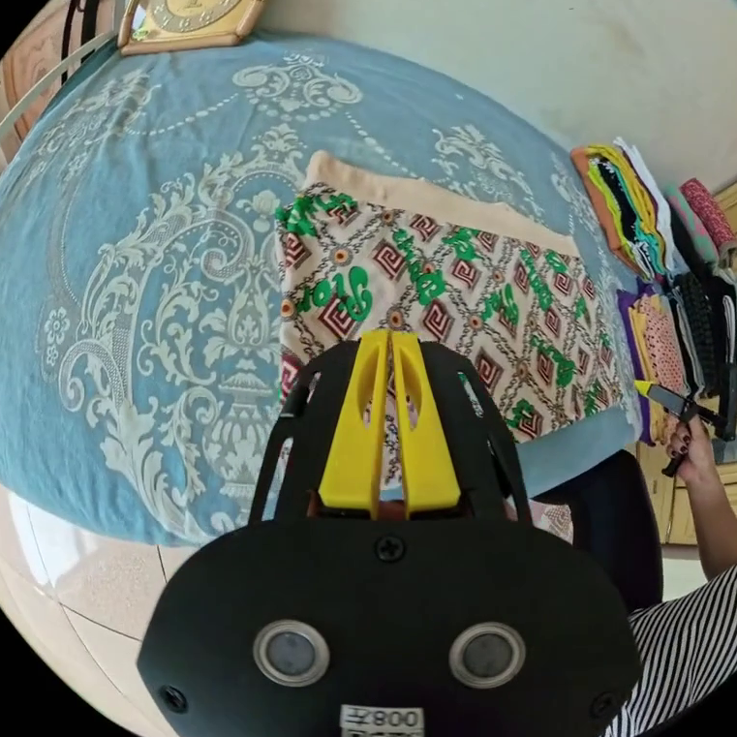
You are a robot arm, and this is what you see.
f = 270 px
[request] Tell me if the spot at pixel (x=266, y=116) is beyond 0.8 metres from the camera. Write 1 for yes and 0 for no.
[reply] 0
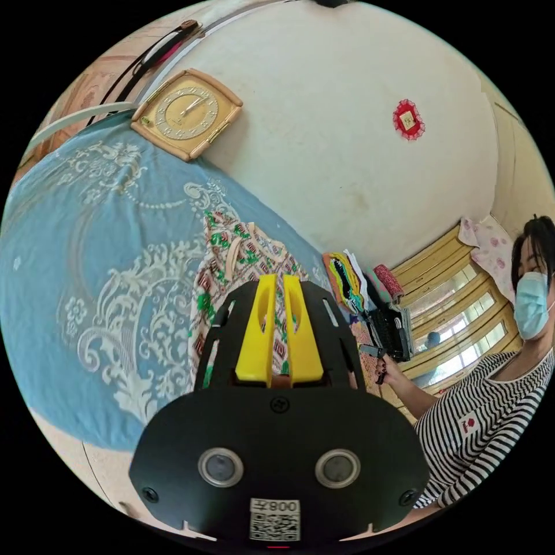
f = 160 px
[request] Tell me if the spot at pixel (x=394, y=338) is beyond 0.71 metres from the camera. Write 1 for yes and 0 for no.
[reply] 1
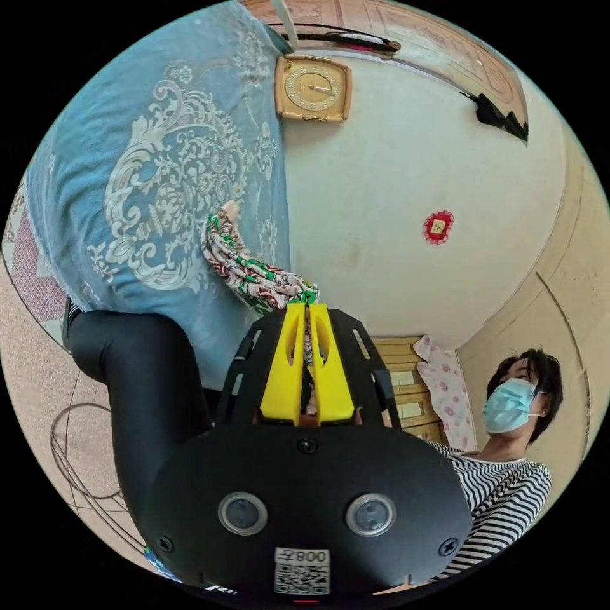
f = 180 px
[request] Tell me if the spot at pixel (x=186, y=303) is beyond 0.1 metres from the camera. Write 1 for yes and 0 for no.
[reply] 1
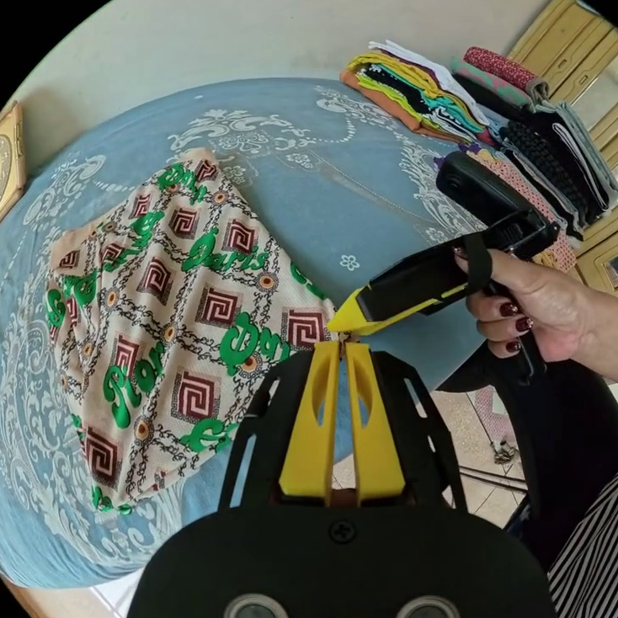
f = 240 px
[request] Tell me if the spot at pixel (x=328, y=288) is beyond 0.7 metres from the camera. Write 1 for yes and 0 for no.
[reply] 0
